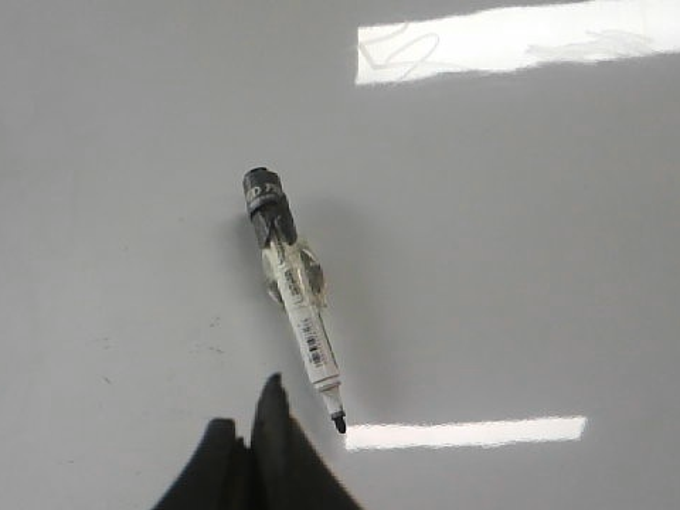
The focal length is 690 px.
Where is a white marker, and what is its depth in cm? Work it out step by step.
Location: (293, 275)
Opposite edges: (267, 170), (331, 417)
Size in the image = sqrt((331 - 267)**2 + (417 - 170)**2) = 255 px
Physical size ~ 12.7 cm
Depth = focal length * physical size / size in the image = 690 * 12.7 / 255 = 34.4 cm
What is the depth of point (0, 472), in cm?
35.0
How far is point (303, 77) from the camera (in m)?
0.39
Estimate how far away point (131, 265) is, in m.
0.37
